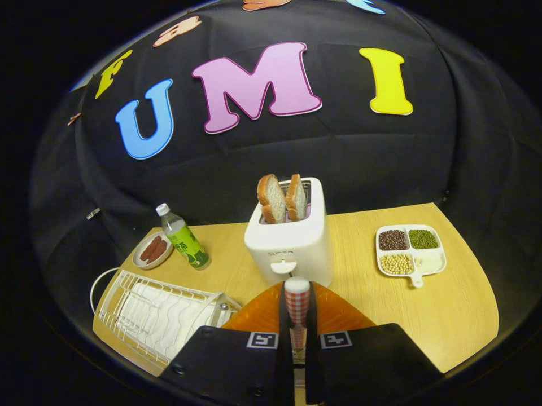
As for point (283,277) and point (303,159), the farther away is point (303,159).
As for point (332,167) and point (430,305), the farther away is point (332,167).
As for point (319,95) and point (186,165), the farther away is point (186,165).
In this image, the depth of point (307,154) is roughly 52 centimetres.
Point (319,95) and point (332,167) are 26 centimetres apart.
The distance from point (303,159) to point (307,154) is 2 centimetres.
